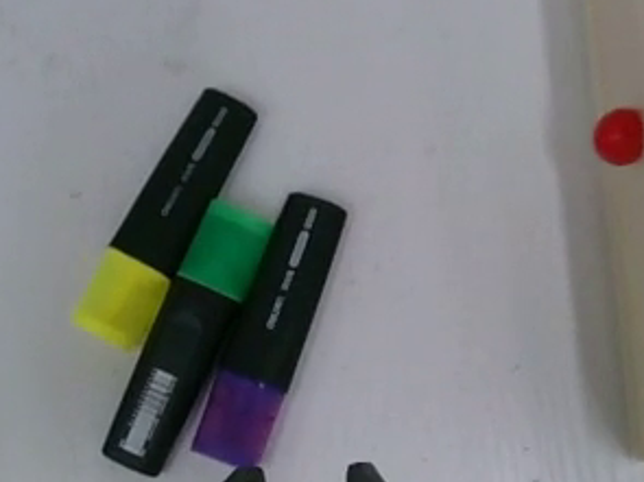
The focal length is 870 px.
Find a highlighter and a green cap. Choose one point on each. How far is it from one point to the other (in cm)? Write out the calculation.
Highlighter: at (121, 302), depth: about 31.5 cm
Green cap: at (223, 258), depth: about 31.4 cm
Offset in the image plane: about 4.1 cm
Depth offset = 31.5 - 31.4 = 0.1 cm
Total distance = sqrt(offset in the image plane^2 + depth offset^2) = sqrt(4.1^2 + 0.1^2) = 4.1 cm
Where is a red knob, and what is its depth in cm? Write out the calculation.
Pixel: (621, 136)
Edges: (619, 110), (619, 166)
Size in the image = 166 - 110 = 56 px
Real size: about 1.8 cm
Depth = focal length * real size / size in the image = 870 * 1.8 / 56 = 28.0 cm
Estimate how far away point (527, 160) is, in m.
0.33
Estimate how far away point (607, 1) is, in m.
0.31
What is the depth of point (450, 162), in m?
0.33
